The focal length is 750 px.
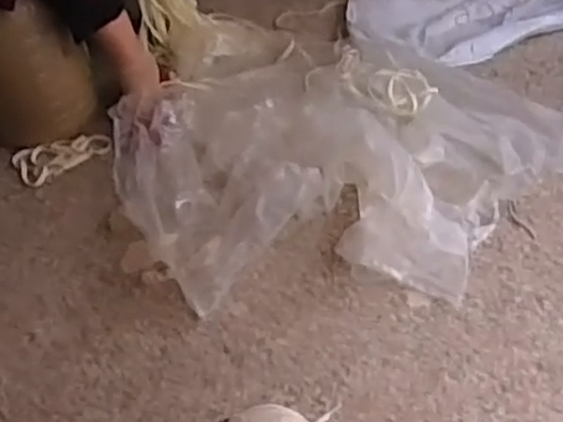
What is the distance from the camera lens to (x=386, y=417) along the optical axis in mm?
910

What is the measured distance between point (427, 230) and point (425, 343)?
169 mm

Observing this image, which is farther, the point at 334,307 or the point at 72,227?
the point at 72,227

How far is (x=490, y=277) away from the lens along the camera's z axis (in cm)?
104.4

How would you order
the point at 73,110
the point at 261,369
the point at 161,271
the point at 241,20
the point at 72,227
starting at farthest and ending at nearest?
the point at 241,20
the point at 73,110
the point at 72,227
the point at 161,271
the point at 261,369

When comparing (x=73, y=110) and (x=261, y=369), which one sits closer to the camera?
(x=261, y=369)

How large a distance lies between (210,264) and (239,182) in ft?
0.52

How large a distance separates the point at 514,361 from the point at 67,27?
0.83 m

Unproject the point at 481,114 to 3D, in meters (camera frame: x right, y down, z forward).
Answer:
(0.335, -0.162, 1.239)

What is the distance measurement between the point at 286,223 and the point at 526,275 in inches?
14.48

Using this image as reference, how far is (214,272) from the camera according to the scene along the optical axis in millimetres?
1067

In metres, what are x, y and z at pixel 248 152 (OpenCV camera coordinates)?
(-0.051, -0.091, 1.203)

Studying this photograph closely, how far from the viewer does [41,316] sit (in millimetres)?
1083

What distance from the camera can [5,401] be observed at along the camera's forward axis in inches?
38.71

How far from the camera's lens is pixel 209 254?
42.15 inches

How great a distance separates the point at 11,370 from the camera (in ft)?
3.34

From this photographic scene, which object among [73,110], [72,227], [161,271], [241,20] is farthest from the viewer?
[241,20]

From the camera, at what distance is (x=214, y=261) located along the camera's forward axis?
3.509 feet

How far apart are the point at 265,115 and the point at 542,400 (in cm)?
65.3

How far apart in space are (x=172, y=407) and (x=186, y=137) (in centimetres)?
48.0

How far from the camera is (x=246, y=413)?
2.720ft

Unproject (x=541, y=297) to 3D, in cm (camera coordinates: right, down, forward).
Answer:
(36.1, 12.0, 101.4)

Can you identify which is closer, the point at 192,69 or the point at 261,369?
the point at 261,369
